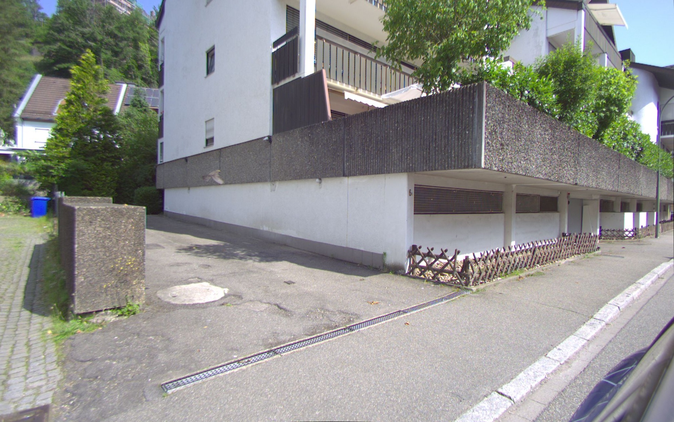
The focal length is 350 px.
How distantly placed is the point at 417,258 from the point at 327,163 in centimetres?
300

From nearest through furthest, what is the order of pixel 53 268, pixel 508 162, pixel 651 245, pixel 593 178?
pixel 53 268
pixel 508 162
pixel 593 178
pixel 651 245

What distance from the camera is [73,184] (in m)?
19.5

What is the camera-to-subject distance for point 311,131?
8.86 meters

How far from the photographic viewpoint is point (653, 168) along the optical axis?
16700mm

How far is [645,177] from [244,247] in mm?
17340

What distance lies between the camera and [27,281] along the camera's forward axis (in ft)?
18.1

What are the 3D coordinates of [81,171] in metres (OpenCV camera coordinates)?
(-14.02, -1.93, 19.44)

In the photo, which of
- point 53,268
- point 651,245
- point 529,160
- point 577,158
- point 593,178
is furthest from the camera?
point 651,245

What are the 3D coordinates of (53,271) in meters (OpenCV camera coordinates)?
(-3.42, 0.76, 4.27)

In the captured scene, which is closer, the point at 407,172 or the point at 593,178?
the point at 407,172

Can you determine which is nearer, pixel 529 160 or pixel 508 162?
pixel 508 162

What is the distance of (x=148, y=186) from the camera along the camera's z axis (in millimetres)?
22136

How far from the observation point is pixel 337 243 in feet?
27.1

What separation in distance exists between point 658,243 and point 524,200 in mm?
9092

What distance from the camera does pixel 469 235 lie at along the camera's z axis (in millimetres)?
8737

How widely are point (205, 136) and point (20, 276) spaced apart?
30.4 ft

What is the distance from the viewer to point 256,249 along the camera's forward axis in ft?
29.8

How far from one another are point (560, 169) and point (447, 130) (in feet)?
12.3

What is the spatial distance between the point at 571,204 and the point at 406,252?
41.7ft

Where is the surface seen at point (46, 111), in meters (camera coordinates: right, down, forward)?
(-28.96, -9.32, 35.33)

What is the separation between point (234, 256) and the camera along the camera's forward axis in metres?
7.93
